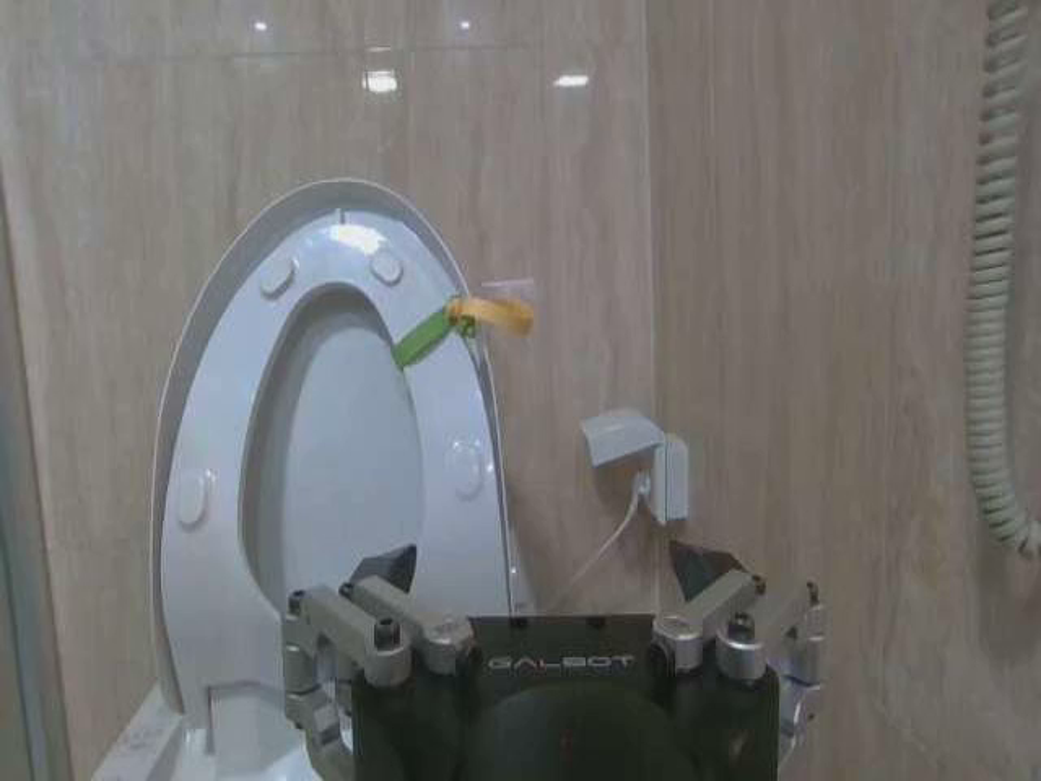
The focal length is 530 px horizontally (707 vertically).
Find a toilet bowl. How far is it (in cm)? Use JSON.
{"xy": [313, 456], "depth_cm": 62.8}
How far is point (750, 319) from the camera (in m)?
0.612
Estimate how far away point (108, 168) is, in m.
0.835
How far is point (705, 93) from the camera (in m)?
0.698
